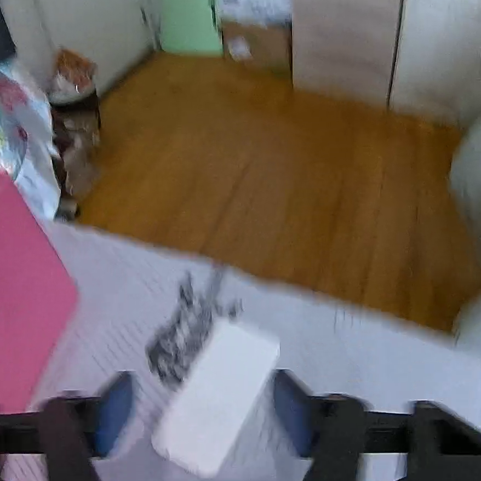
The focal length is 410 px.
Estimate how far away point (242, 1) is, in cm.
157.4
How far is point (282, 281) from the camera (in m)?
1.136
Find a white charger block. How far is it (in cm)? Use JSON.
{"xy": [198, 431], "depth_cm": 21.2}
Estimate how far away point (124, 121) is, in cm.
169.1
